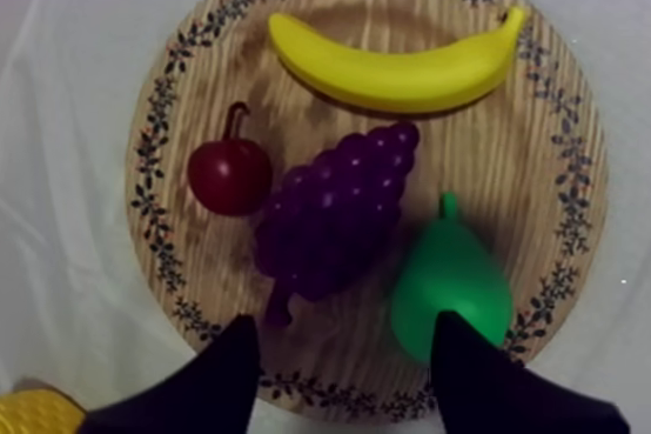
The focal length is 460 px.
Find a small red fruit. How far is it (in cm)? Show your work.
Pixel: (229, 175)
Endpoints: (189, 182), (263, 149)
Size in pixels = √((263 − 189)² + (182 − 149)²) = 81 px
True size ≈ 5.0 cm
Depth = focal length × true size ÷ size in pixels = 460 × 5.0 ÷ 81 = 28.4 cm
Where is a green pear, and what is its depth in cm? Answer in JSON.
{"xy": [451, 286], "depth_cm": 23.1}
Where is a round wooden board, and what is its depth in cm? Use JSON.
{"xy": [532, 145], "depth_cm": 25.8}
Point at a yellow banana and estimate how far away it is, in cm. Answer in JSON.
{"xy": [393, 69], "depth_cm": 25.1}
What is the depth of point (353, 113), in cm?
28.8
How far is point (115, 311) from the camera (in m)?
0.35
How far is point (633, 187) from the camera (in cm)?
24.9
